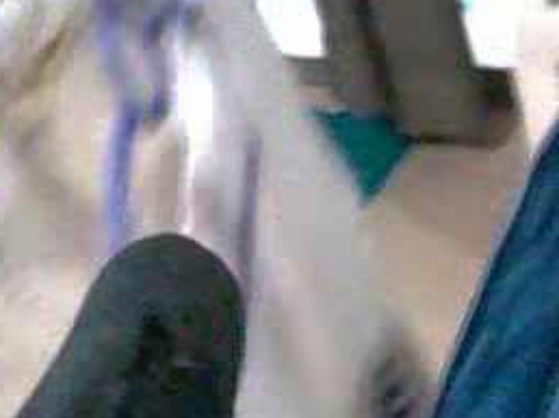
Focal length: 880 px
The estimated depth of the point at (x=94, y=338) from the camera is 3.1 in.
The estimated depth of the point at (x=232, y=312) from the camera is 3.7 in.
The estimated depth of the point at (x=128, y=278) from the camera is 3.5 in.
